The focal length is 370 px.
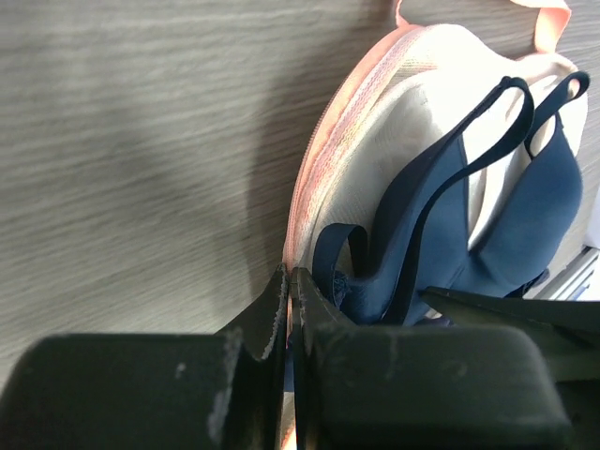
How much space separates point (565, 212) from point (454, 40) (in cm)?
14.5

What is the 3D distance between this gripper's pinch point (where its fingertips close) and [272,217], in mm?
31

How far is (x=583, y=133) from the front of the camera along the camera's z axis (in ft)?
1.280

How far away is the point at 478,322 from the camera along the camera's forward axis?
0.182m

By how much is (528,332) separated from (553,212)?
0.397ft

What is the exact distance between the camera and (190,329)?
0.521 feet

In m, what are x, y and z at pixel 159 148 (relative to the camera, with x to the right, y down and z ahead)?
(-0.049, -0.027, 0.128)

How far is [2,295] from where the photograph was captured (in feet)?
0.368

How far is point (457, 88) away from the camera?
19.6 centimetres

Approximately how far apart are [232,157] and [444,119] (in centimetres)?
11.9

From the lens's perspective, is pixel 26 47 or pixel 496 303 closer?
pixel 26 47

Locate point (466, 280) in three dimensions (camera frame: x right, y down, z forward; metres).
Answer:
(0.108, 0.035, 0.240)

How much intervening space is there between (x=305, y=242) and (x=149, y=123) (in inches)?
2.70

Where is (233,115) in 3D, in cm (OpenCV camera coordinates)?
(-2.6, -4.3, 14.2)

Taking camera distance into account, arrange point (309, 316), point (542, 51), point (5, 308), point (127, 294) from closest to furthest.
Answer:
point (309, 316) → point (5, 308) → point (127, 294) → point (542, 51)

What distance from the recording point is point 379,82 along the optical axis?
0.495 ft

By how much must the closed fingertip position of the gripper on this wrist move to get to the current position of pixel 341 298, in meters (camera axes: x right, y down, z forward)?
(0.020, 0.011, 0.002)

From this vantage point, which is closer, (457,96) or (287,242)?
(287,242)

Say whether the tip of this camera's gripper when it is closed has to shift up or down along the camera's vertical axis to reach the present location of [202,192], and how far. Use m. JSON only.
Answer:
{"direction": "up", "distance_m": 0.032}

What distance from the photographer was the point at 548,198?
0.795 feet

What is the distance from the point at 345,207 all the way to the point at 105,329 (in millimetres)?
111

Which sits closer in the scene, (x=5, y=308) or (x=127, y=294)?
(x=5, y=308)

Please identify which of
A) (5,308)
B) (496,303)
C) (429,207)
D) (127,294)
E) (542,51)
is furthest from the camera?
(542,51)

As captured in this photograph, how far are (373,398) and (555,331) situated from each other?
159 millimetres

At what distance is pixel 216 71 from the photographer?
5.21 inches

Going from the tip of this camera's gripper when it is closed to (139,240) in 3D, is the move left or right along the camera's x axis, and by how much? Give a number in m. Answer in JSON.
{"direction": "left", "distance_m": 0.055}

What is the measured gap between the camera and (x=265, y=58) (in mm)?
143
